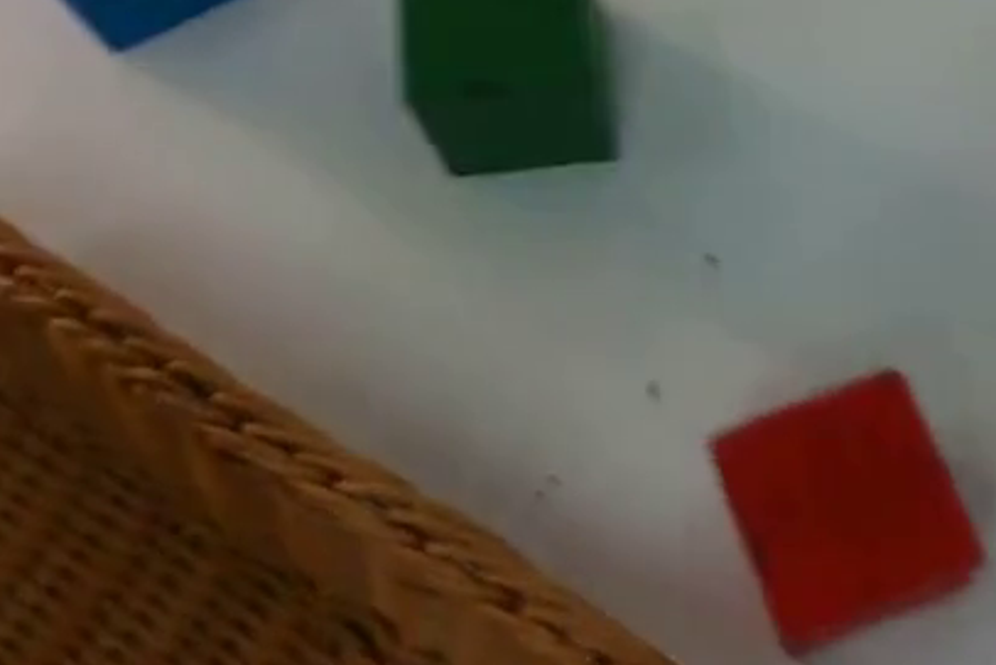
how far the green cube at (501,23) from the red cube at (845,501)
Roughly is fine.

152 mm

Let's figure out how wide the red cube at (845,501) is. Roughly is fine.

48 mm

